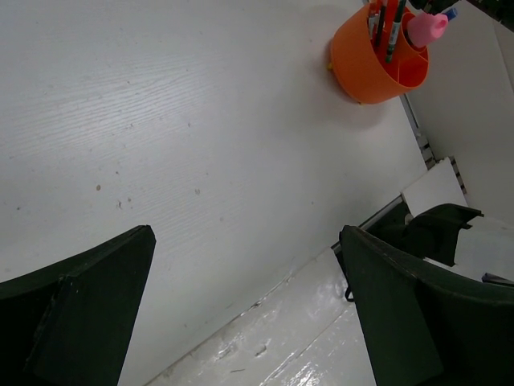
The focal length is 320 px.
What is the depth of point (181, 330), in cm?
35.1
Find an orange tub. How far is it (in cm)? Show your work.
Pixel: (369, 72)
Opposite edges: (331, 70), (407, 38)
Apparent size = √((407 − 331)² + (70 − 38)²) = 82 px
True size ≈ 11.7 cm
Depth = focal length × true size / apparent size = 320 × 11.7 / 82 = 45.7 cm
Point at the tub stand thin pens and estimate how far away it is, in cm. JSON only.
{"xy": [393, 36], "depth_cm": 43.1}
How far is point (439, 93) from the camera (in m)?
0.65
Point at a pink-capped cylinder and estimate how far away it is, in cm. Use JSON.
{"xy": [428, 28], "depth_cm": 42.0}
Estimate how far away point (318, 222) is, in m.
0.47
